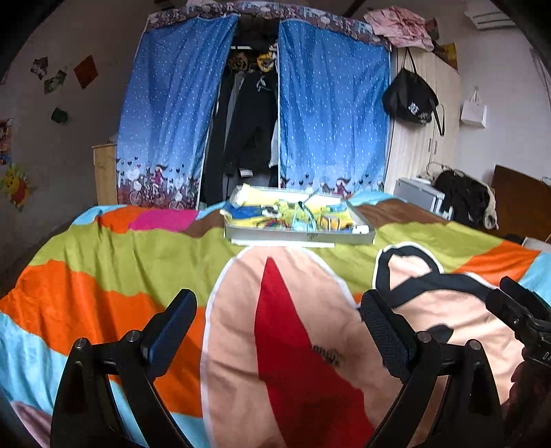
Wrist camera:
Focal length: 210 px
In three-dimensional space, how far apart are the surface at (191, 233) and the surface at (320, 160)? 34.0 inches.
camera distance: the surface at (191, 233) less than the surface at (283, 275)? No.
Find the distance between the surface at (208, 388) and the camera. 7.6 inches.
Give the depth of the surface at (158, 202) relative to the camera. 44.1 inches.
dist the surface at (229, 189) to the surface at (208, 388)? 44.6 inches.
